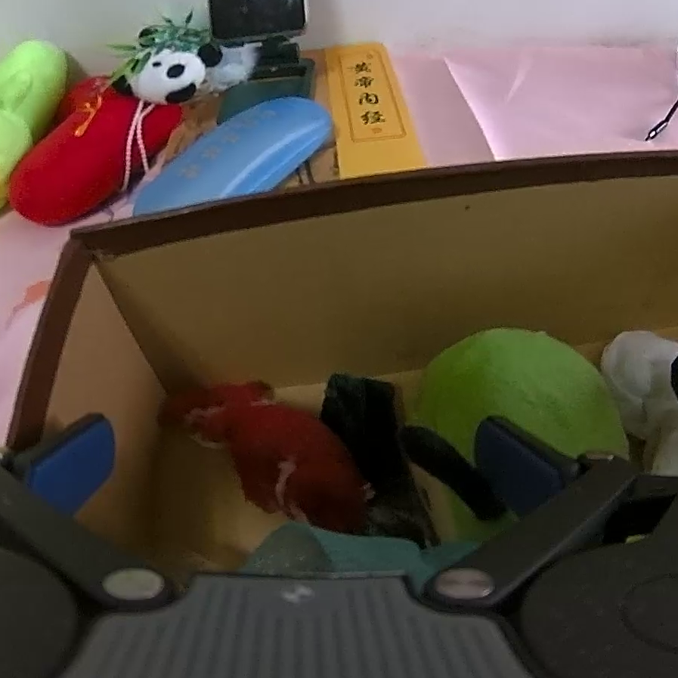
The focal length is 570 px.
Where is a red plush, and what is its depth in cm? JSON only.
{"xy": [293, 468], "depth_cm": 18.6}
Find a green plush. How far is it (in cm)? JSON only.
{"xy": [524, 376], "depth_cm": 16.1}
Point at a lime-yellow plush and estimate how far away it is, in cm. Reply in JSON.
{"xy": [0, 113], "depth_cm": 34.8}
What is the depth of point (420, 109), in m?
0.400
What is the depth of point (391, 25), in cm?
46.3
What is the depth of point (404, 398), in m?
0.241
